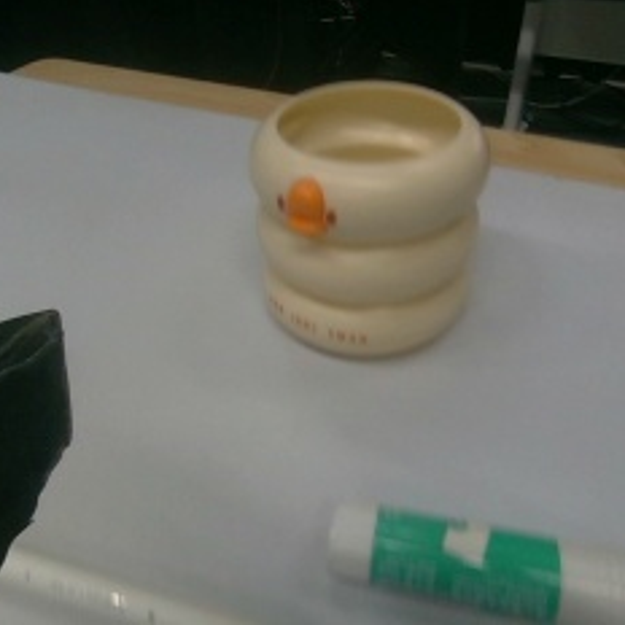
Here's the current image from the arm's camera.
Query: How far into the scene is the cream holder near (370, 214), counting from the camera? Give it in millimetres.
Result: 221 millimeters.
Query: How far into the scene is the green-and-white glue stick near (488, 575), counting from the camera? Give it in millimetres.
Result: 179 millimeters.
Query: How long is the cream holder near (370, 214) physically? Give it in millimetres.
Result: 131 millimeters.
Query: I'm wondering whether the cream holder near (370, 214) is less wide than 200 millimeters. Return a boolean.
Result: True
